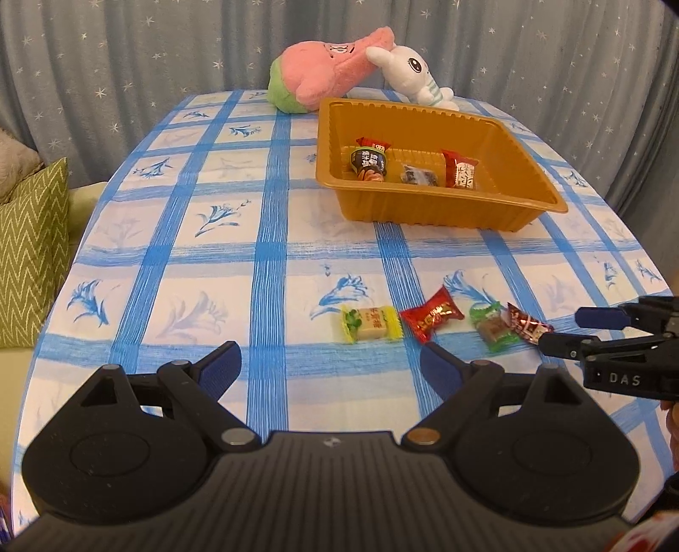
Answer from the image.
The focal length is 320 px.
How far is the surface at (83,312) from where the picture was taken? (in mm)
about 226 millimeters

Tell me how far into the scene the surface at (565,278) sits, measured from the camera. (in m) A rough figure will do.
about 0.29 meters

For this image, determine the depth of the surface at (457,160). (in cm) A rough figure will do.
about 34 centimeters

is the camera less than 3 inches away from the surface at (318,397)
no

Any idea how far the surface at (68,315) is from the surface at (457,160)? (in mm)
about 453 millimeters

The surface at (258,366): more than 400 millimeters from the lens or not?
no

